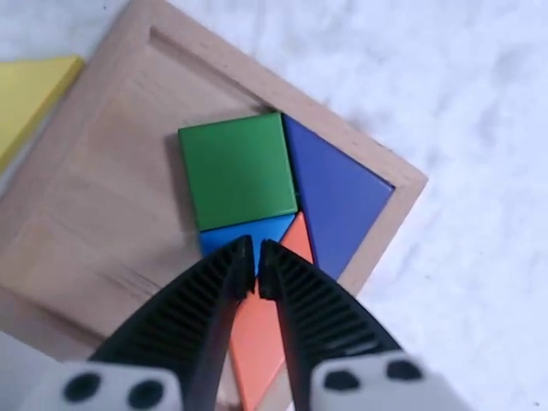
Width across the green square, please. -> About 35 mm
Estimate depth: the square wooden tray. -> About 134 mm
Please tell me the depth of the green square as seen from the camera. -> About 132 mm
